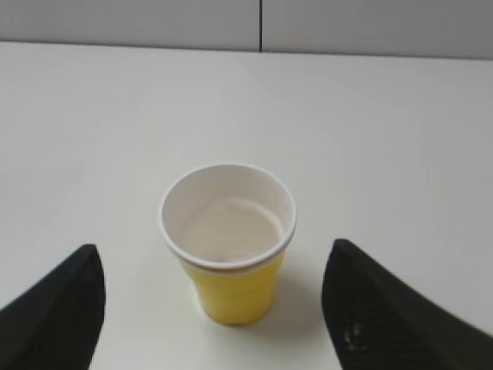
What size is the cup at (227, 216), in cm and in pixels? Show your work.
Physical span ≈ 8.8 cm
Endpoints: (200, 168), (274, 298)
Span in pixels = √((274 - 200)² + (298 - 168)²) = 150 px
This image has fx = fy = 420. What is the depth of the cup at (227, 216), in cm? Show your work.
Distance from the camera = focal length × physical span / span in pixels = 420 × 8.8 / 150 = 24.6 cm
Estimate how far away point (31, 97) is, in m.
0.447
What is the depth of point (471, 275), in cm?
26.1
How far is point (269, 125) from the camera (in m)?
0.381
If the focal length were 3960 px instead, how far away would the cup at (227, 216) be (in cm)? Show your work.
Distance from the camera = focal length × physical span / span in pixels = 3960 × 8.8 / 150 = 232.3 cm
